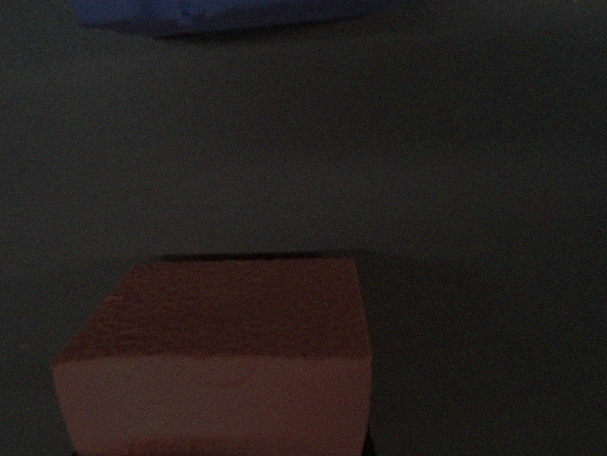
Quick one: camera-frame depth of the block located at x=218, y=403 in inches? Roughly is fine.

around 5 inches

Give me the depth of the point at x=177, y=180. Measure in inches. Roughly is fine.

around 7 inches

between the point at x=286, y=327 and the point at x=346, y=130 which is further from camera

the point at x=346, y=130

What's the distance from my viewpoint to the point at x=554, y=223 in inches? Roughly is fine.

around 7 inches

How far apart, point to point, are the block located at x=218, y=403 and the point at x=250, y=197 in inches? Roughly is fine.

around 3 inches

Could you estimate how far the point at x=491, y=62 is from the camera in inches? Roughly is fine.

around 7 inches

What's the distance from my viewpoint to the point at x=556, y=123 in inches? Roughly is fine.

around 7 inches

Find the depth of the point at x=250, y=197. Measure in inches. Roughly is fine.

around 7 inches

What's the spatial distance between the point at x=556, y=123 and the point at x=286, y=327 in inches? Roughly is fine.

around 4 inches

